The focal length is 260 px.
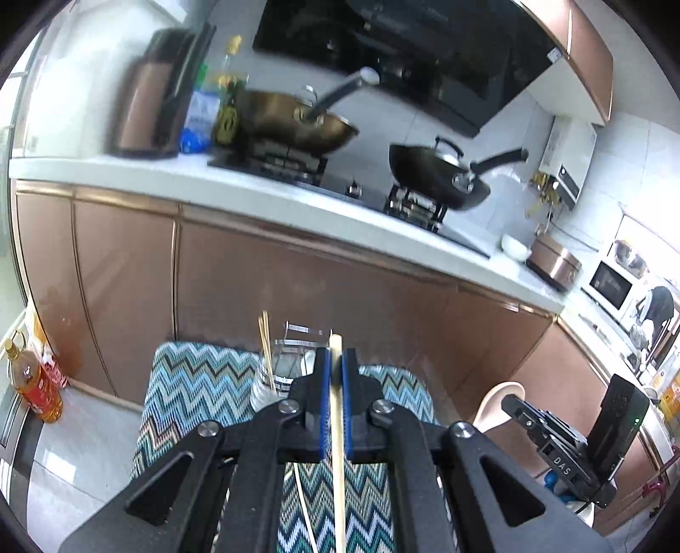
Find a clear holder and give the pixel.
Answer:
[289,370]

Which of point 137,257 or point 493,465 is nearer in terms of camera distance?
point 493,465

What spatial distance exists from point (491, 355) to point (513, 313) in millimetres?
180

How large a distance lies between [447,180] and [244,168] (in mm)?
457

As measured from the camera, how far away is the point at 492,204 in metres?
1.059

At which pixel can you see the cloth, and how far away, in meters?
(199, 378), 0.417 meters

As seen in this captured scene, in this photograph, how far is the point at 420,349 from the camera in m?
0.624

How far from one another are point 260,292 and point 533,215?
1.472 metres

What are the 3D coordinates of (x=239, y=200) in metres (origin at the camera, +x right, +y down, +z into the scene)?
(-0.145, -0.126, 0.354)

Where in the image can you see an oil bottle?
(36,383)

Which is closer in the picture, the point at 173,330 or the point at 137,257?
the point at 137,257

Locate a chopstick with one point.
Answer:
(337,446)

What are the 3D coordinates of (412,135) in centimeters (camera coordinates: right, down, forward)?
(28.9, -57.6, 85.2)

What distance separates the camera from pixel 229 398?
41.0cm

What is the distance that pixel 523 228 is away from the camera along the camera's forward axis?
1.162 metres

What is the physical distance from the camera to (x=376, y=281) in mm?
483

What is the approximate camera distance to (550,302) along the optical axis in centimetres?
64.7

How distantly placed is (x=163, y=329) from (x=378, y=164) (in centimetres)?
88.0

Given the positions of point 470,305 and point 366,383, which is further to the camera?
point 470,305

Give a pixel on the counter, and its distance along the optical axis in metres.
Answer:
[272,199], 0.363 metres

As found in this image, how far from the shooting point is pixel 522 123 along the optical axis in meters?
0.835

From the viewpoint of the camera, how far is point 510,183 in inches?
39.69
